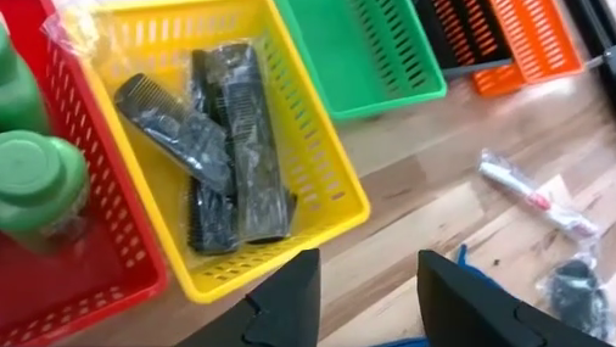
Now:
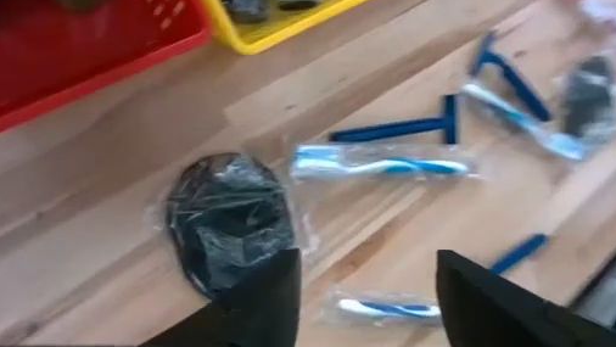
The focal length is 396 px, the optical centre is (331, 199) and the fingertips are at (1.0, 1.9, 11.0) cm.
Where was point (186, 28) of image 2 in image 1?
[145, 278]
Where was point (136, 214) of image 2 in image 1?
out of view
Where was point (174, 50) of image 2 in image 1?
[132, 301]
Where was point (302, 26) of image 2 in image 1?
[263, 268]
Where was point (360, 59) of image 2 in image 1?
[333, 281]
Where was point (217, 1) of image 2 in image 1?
[178, 250]
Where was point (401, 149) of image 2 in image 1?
out of view
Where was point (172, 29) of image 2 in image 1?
[134, 272]
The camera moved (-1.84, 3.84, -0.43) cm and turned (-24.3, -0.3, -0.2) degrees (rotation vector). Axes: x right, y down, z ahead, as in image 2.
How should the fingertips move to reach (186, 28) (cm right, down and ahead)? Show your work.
In image 1: (145, 278)
Lens distortion: small
Without the rotation = (145, 278) rotated by (24.3, 0.3, 0.2) degrees = (146, 107)
Disparity in y = 107 - 28 = 79 px
Pixels from centre = 107 - 199 = -92 px
Depth = (focal length * move down - pixels from centre * move ahead) / disparity = (396 * 3.84 - (-92) * (-0.43)) / 79 = (1520.64 - 39.56) / 79 = 1481.08 / 79 = 18.7 cm
Right of the camera = (x - centre x) * depth / focal length = (186 - 331) * 18.7 / 396 = -6.8 cm
Down from the camera = (y - centre y) * depth / focal length = (28 - 199) * 18.7 / 396 = -8.1 cm
Offset = (right, down, depth) - fingertips = (-6.8, -8.1, 18.7) - (1.0, 1.9, 11.0) = (-7.8, -10.0, 7.7) cm
Between the fingers? no
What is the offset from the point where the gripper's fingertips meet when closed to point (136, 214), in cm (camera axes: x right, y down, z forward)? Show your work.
In image 1: out of view, so can't triangulate
Depth by eye ~ 22.7 cm
Right of the camera = (x - centre x) * depth / focal length = (136 - 331) * 22.7 / 396 = -11.2 cm
Down from the camera = (y - centre y) * depth / focal length = (214 - 199) * 22.7 / 396 = 0.9 cm
Offset = (right, down, depth) - fingertips = (-11.2, 0.9, 22.7) - (1.0, 1.9, 11.0) = (-12.2, -1.0, 11.7) cm
Between the fingers? no
